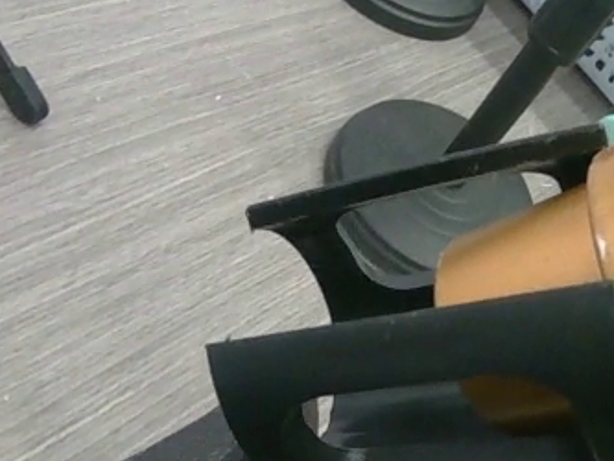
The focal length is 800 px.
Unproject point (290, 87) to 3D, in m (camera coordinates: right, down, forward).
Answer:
(-0.006, -0.070, 0.404)

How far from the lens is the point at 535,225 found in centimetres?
8.3

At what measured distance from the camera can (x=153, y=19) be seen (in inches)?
15.61

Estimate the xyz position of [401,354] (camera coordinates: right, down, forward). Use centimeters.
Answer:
(0.9, 1.2, 7.7)

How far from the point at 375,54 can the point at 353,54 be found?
14mm

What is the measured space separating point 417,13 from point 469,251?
39.0 centimetres

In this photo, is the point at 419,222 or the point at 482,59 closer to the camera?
the point at 419,222

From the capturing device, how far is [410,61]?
45.0 centimetres

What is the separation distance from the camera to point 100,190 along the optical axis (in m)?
0.333

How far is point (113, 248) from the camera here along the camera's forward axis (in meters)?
0.320

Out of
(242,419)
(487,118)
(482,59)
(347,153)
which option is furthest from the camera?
(482,59)

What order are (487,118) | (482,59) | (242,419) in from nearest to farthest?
(242,419) → (487,118) → (482,59)

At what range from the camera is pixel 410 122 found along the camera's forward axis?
15.66 inches

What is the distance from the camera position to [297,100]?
1.314ft

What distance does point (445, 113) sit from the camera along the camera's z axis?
41.1 cm

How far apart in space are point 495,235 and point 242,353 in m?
0.030

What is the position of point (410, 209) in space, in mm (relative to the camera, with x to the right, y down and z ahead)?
(48, -10, 363)

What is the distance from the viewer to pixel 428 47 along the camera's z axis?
463 mm

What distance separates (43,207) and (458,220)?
175 millimetres

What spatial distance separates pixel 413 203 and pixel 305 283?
0.065 metres

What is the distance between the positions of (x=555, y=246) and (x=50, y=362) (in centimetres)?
24.0

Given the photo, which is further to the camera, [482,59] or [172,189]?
[482,59]
